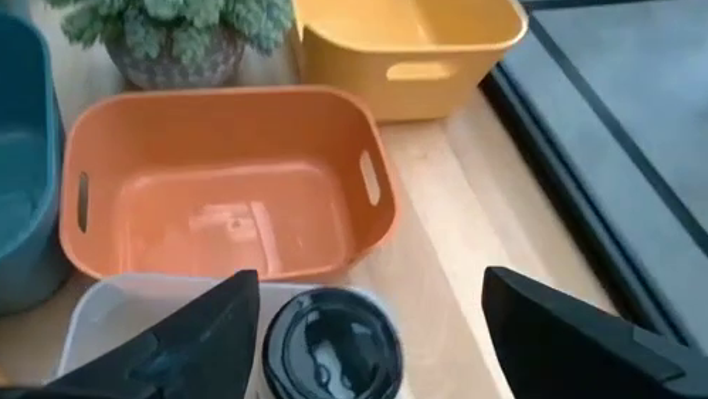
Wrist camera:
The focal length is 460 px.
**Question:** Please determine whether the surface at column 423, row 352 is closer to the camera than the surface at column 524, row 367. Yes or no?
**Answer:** No.

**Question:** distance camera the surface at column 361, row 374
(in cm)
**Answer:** About 13.9 centimetres.

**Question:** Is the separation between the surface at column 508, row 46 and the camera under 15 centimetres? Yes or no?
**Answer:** No.

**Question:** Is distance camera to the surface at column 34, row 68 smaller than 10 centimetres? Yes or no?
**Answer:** No.

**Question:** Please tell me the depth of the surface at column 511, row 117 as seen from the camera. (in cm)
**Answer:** About 35.6 centimetres.

